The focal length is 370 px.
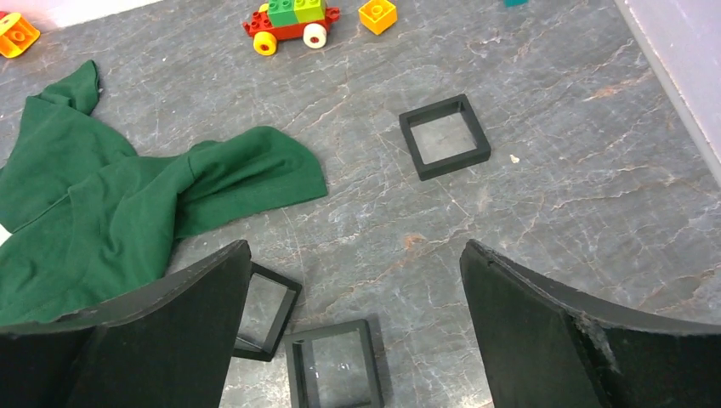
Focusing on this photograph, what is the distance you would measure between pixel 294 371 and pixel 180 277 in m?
0.230

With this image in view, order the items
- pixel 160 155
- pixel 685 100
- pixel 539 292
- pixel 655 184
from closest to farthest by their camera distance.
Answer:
pixel 539 292, pixel 655 184, pixel 685 100, pixel 160 155

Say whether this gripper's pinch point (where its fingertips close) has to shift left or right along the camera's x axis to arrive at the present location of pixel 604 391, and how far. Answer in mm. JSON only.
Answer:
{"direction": "right", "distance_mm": 45}

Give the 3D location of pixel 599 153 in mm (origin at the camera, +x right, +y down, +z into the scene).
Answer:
(220, -47, 333)

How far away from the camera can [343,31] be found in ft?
1.477

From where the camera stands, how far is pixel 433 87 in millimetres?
394

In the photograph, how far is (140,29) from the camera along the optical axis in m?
0.531

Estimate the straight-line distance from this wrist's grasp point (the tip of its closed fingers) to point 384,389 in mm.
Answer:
197

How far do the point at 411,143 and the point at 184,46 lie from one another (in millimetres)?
360

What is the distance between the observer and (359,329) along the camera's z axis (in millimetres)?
301

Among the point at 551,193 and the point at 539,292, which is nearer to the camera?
the point at 539,292

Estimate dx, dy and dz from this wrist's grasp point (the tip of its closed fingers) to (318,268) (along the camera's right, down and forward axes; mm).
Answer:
(-36, 42, 194)

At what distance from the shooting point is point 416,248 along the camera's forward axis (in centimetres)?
33.2

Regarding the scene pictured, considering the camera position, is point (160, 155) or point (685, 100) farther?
point (160, 155)

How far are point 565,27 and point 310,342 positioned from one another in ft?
1.355

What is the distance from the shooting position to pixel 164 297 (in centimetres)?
8.7

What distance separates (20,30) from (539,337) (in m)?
0.782

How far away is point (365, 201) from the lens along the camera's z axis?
0.359 metres

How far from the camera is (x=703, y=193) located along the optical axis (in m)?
0.303

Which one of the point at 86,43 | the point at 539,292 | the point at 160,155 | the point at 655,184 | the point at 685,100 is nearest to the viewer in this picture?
the point at 539,292

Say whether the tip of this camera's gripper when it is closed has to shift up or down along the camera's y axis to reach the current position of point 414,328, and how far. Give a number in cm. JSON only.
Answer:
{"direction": "down", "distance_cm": 8.7}

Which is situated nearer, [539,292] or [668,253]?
[539,292]

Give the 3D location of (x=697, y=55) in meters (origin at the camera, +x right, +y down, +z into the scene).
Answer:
(0.306, -0.135, 0.330)

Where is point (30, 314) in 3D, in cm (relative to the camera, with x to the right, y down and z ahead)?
(-30.8, 10.3, 34.2)

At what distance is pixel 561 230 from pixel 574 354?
0.277 meters

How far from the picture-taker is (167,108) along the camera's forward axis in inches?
18.11

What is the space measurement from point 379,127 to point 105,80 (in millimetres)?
401
